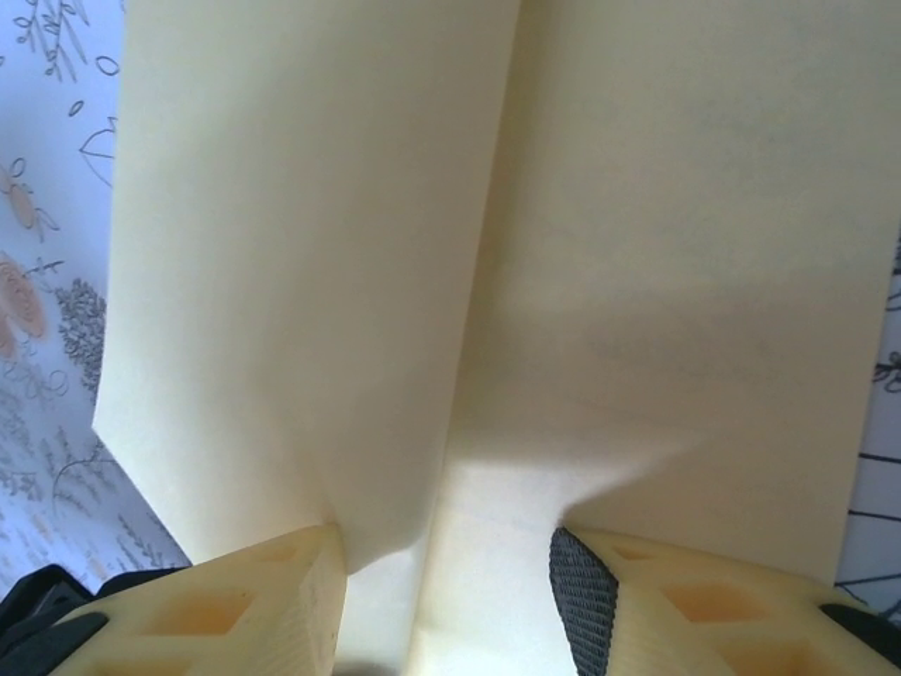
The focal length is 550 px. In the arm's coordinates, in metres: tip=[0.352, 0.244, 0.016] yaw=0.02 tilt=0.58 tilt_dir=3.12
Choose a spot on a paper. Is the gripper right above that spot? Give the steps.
Paper: pixel (307, 141)
Spot straight below the gripper: (484, 519)
Offset right in the image ≈ -0.026 m
Offset up in the image ≈ 0.065 m
Image right, in the arm's axes = (cos(yaw), sin(yaw)) = (cos(0.02), sin(0.02)) = (1.000, 0.020)
Image up, in the arm's axes = (-sin(yaw), cos(yaw)) = (-0.020, 1.000)
Move = offset right · image right + offset up · image up = -0.026 · (1.000, 0.020) + 0.065 · (-0.020, 1.000) = (-0.027, 0.064) m
Goal = tip + move = (0.352, 0.244) + (-0.027, 0.064) = (0.325, 0.308) m
Distance to move = √((-0.027)² + 0.064²) = 0.069 m
Lined up (within 0.02 m)? 0.069 ≥ 0.02, so no
